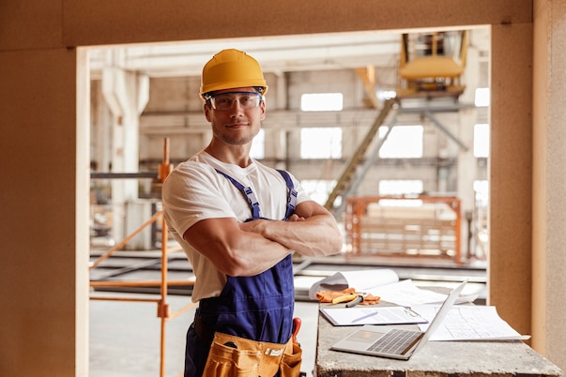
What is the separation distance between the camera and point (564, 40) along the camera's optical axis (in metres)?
3.01

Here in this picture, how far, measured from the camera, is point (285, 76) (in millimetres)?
23310

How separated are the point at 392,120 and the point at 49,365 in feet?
36.5

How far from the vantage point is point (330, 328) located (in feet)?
7.28

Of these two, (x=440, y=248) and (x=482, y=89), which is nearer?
(x=440, y=248)

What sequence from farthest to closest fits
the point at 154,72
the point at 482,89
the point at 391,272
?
the point at 482,89
the point at 154,72
the point at 391,272

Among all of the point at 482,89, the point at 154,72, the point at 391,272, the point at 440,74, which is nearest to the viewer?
the point at 391,272

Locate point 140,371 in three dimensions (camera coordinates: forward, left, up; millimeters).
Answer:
(5683, 1536, -1976)

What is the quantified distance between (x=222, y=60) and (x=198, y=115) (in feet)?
71.4

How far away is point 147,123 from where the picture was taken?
24.4 m

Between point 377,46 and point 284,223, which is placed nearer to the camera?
point 284,223

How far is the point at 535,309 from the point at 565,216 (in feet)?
2.19

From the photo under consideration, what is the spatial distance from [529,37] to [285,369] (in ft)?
8.50

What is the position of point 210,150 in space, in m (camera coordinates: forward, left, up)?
(2.47, 0.34, 0.18)

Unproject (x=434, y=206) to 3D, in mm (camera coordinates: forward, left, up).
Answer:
(13671, -3930, -476)

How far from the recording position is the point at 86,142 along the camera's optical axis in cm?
423

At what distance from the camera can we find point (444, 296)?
278cm

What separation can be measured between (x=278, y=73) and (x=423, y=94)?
32.9 ft

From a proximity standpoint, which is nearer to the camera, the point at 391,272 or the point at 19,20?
the point at 391,272

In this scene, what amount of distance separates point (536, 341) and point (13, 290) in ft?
12.9

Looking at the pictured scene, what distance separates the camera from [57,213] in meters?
4.17

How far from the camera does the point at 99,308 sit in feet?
28.3

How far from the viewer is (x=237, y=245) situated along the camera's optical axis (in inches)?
81.5
